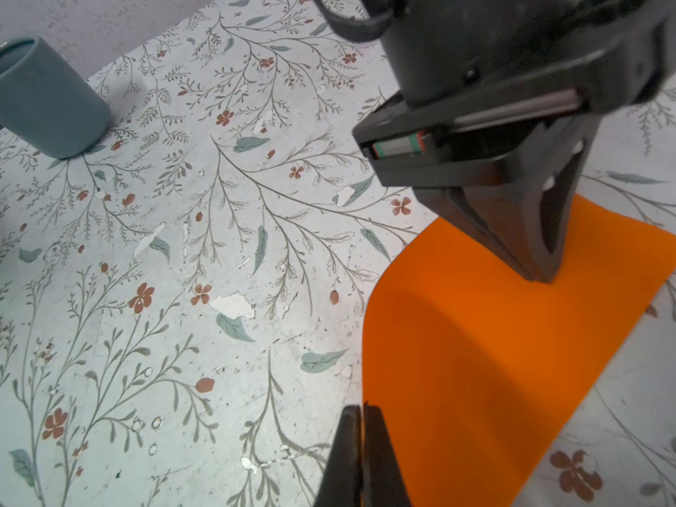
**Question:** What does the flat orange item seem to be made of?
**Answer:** It seems to be made of a thin sheet of paper or a similar flexible material.

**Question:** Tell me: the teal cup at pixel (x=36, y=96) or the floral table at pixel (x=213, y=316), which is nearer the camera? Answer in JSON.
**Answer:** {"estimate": "floral table"}

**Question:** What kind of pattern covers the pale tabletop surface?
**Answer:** It has a pattern of thin branching stems with leaves and small reddish-brown flowers.

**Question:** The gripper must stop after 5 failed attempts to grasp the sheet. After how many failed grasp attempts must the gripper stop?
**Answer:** 5 attempts

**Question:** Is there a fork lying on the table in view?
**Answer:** No, there is no fork in view.

